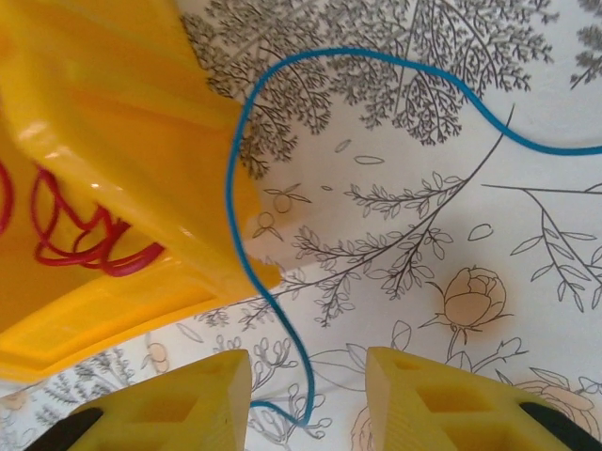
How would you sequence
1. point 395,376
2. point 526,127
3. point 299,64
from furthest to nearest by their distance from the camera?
point 299,64, point 526,127, point 395,376

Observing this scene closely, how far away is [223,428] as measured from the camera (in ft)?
0.212

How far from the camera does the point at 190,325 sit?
0.151m

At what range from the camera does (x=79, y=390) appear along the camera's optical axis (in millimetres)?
184

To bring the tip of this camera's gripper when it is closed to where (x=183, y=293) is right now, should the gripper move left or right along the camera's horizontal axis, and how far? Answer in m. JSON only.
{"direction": "left", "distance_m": 0.035}

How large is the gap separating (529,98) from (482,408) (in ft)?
0.258

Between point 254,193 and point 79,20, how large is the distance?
0.233 ft

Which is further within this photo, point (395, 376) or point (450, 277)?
point (450, 277)

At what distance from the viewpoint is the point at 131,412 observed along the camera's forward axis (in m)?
0.062

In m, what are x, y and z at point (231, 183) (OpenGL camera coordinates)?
(-0.021, 0.012, -0.107)

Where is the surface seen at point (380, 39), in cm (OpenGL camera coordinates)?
(2.3, 5.6, -11.0)

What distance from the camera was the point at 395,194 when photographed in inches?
4.44

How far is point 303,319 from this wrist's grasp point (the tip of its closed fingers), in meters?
0.037

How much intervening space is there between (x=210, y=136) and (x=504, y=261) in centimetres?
9.1

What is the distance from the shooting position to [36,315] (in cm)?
11.7

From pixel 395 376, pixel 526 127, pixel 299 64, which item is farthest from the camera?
pixel 299 64

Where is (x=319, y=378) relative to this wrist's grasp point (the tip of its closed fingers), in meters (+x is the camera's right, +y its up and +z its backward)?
(0.004, -0.019, -0.037)

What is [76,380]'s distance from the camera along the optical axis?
0.604 feet

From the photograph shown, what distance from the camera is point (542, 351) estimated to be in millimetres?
101

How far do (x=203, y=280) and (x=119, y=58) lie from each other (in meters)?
0.053

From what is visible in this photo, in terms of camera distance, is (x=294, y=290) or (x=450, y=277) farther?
(x=294, y=290)

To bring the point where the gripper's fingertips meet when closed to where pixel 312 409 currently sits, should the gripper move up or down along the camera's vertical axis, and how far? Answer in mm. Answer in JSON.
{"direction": "down", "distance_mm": 31}

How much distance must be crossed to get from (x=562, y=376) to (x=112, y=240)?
136mm

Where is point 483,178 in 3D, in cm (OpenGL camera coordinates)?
(5.0, 1.3, -10.3)

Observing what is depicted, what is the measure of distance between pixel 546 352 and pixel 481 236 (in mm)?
37

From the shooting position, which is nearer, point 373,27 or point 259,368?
point 373,27

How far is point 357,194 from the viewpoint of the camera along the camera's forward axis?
0.385ft
